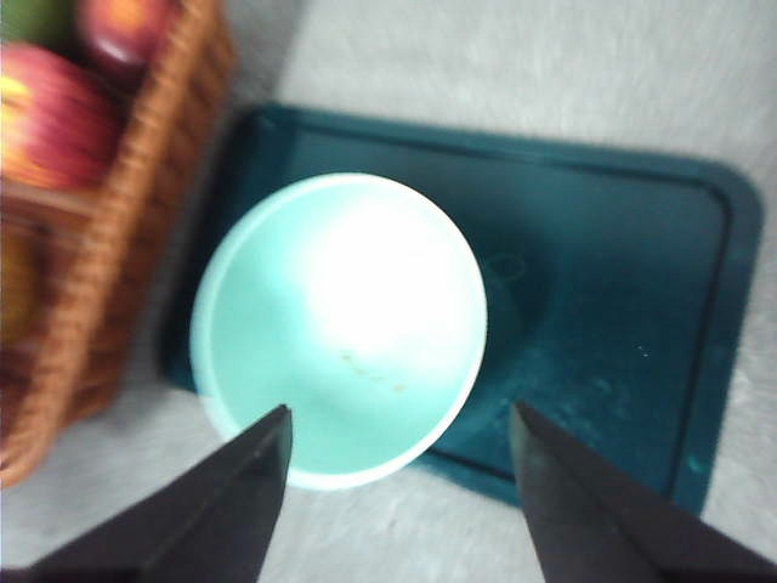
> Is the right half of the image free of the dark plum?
yes
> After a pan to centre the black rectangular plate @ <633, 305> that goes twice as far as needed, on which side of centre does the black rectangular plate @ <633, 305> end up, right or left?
left
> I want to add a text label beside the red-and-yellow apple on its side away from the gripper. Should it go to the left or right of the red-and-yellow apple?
left
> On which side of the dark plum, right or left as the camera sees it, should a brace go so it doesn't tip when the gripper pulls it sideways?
right
